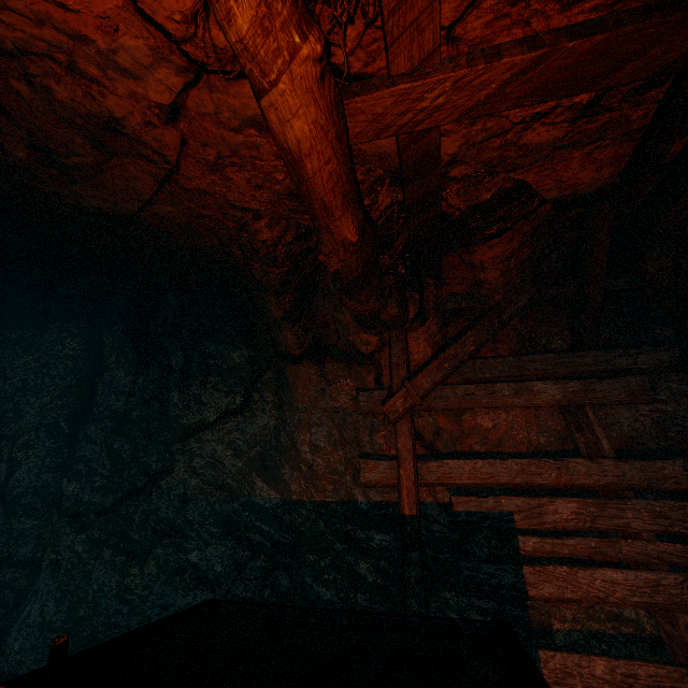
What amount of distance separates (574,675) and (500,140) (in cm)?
385

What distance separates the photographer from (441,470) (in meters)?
3.17

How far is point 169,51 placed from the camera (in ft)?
6.97

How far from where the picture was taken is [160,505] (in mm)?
4227

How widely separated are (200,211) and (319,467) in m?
2.89

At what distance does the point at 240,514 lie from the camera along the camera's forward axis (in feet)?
13.4

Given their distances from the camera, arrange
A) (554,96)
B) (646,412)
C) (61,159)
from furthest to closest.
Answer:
(646,412) > (61,159) > (554,96)

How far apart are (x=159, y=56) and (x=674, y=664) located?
17.1 ft

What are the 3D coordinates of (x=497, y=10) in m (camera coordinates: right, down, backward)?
(0.85, -1.86, -1.92)

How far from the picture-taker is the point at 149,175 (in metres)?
2.90

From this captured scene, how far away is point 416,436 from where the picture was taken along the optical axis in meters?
3.59

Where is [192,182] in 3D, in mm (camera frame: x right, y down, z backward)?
(-1288, -1380, -2934)

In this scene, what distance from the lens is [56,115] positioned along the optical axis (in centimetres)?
252

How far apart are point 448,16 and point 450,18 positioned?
0.06 feet

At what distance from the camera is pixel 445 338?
379 centimetres

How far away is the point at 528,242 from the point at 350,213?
6.21 ft

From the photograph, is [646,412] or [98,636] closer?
[646,412]

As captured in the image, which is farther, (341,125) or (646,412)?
(646,412)

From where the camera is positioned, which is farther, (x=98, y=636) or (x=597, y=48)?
(x=98, y=636)

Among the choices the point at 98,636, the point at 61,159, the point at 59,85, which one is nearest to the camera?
the point at 59,85

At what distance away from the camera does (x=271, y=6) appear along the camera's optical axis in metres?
1.33

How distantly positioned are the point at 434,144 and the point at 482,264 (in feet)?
4.61

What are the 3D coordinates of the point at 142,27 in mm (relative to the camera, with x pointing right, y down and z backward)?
(-1186, -1862, -2023)
